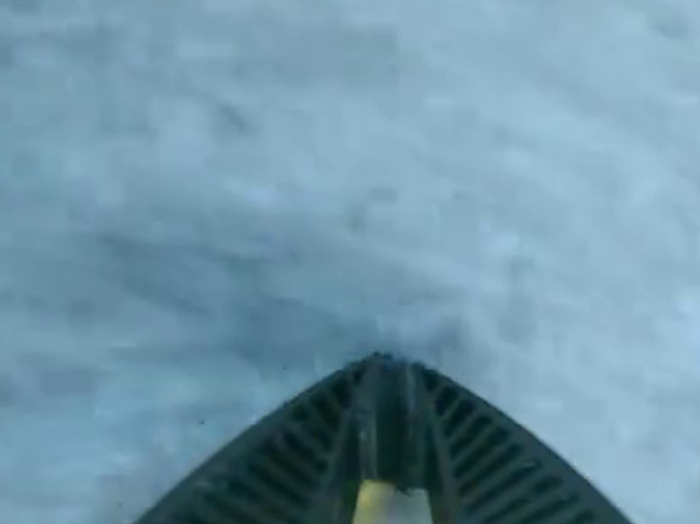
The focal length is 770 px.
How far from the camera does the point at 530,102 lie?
0.116m

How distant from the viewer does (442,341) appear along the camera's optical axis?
0.390 feet

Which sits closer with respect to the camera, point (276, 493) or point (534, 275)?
point (276, 493)

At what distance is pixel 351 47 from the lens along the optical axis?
116mm

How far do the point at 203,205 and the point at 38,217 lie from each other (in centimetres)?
2.3

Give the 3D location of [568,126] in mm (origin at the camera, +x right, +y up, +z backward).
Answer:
(34, 21, -116)

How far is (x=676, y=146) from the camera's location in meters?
0.117

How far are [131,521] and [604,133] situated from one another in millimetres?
92

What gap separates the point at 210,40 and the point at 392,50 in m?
0.027

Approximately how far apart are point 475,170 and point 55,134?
61 millimetres

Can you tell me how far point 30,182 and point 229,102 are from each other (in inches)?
1.19

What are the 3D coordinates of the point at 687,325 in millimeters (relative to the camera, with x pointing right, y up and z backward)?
(53, -10, -119)

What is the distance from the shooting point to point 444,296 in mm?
118

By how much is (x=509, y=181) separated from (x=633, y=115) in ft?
0.073

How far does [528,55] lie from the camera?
116 mm

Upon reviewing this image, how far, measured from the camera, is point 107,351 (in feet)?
0.390

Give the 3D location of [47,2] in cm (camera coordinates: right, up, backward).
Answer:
(-4.2, 3.7, -11.5)

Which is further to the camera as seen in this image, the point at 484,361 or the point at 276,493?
the point at 484,361

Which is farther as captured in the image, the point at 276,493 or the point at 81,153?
the point at 81,153

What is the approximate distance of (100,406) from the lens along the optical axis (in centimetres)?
12.0

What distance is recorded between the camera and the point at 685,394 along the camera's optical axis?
0.120 m
